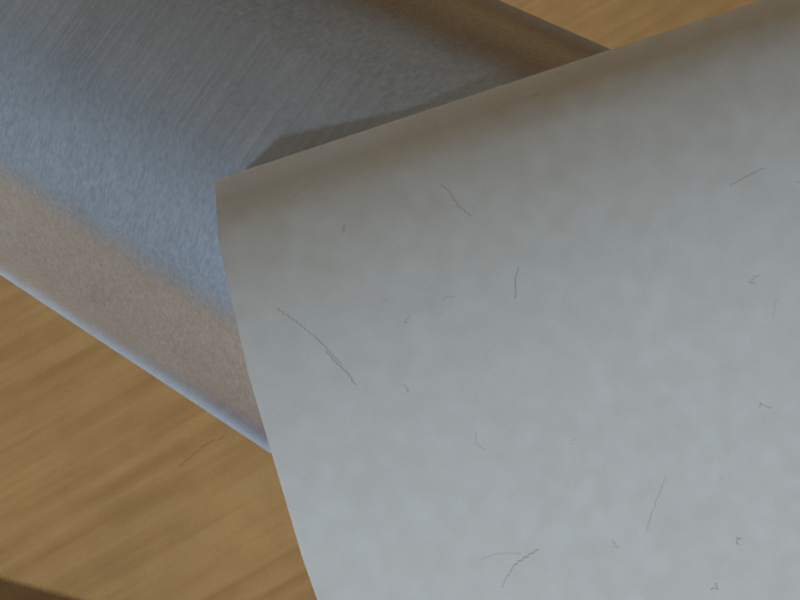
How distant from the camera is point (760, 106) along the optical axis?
230 millimetres

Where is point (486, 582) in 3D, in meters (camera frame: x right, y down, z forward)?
(0.009, 0.029, 0.219)

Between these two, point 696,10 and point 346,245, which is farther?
point 696,10

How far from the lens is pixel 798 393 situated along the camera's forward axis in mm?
217

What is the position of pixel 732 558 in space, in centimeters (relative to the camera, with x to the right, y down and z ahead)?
(3.4, 2.6, 21.9)

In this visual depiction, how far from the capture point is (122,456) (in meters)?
0.747

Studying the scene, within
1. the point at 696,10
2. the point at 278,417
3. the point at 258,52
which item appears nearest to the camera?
the point at 278,417

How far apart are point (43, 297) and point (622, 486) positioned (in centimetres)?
12.1

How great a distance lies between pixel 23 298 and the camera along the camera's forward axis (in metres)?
0.766

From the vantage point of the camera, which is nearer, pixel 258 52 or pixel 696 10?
pixel 258 52

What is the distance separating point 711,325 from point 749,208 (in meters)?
0.013

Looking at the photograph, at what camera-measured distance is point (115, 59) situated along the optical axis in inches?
11.09

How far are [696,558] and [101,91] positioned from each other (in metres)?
0.107

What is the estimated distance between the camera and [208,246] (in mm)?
268

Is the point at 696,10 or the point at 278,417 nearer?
the point at 278,417

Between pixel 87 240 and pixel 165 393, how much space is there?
46.8cm

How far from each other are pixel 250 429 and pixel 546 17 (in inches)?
19.91

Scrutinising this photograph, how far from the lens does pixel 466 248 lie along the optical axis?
0.227 meters

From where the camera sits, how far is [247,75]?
0.271 meters

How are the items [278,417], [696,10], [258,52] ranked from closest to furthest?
[278,417], [258,52], [696,10]

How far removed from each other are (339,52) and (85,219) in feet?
0.141

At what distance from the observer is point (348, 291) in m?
0.227

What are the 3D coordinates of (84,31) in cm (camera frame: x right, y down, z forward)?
(-4.2, -3.6, 28.6)
